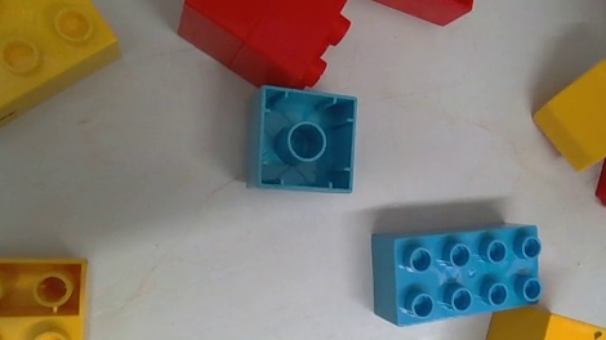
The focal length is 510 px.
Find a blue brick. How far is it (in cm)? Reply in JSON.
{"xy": [301, 148], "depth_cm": 16.8}
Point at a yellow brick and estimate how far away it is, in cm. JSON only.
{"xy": [17, 32], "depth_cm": 13.3}
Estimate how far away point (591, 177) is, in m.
0.233
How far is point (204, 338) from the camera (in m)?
0.173
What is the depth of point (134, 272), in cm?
16.4
